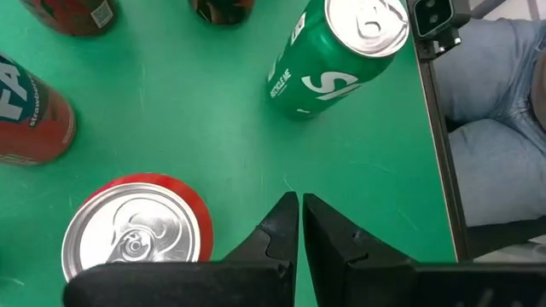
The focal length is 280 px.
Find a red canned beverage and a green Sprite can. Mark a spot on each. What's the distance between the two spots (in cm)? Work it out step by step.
Red canned beverage: at (78, 17), depth ≈ 20.9 cm
Green Sprite can: at (347, 37), depth ≈ 15.5 cm
Gap across the image ≈ 19.5 cm
Depth gap = 20.9 − 15.5 = 5.4 cm
Distance = √(gap across the image² + depth gap²) = √(19.5² + 5.4²) = 20.2 cm
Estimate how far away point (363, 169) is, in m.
0.29
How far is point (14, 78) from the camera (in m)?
0.15
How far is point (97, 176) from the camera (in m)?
0.22
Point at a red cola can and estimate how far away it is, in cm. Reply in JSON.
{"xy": [217, 14], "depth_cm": 24.5}
